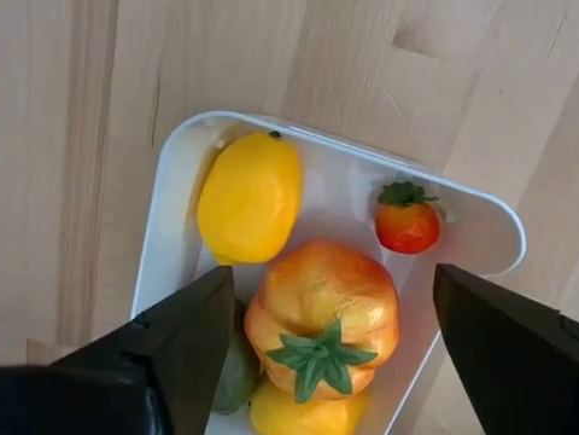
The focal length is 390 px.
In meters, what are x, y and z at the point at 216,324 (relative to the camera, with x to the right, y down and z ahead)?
(-0.016, 0.023, 0.084)

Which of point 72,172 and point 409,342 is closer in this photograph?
point 409,342

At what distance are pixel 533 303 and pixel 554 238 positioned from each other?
178 mm

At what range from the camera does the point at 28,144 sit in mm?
231

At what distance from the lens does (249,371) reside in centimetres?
21.0

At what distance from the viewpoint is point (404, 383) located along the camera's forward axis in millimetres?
199

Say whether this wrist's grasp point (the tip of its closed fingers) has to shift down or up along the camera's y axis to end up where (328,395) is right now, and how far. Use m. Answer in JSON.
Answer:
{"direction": "down", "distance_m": 0.068}

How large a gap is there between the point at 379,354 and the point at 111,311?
0.593 feet

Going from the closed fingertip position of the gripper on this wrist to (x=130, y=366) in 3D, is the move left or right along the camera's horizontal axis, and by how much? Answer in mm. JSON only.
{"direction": "left", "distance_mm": 35}

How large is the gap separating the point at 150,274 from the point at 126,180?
0.091 m

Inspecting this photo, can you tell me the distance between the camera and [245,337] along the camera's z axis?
0.686 ft

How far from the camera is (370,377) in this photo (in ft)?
0.628

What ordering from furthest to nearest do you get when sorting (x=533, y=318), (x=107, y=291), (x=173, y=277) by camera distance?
(x=107, y=291) > (x=173, y=277) > (x=533, y=318)

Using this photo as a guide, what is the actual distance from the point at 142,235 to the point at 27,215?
75 mm

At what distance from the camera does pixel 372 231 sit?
8.98 inches

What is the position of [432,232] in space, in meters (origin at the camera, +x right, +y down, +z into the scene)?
(0.073, 0.008, 0.200)

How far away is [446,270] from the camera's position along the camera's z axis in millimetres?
99

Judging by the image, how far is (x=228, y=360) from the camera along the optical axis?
20.1 cm

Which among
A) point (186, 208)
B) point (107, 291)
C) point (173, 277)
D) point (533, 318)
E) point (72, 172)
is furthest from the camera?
point (107, 291)

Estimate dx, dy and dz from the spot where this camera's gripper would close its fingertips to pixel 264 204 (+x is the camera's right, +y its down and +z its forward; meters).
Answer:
(-0.023, -0.025, 0.072)

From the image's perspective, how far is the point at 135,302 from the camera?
0.160 meters

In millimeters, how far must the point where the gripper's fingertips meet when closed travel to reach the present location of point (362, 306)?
76

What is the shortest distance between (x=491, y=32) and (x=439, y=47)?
2.6 centimetres

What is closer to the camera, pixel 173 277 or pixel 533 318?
pixel 533 318

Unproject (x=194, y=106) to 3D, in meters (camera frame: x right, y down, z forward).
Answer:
(-0.052, -0.061, 0.215)

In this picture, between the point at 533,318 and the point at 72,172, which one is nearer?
the point at 533,318

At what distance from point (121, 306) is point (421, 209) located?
200 millimetres
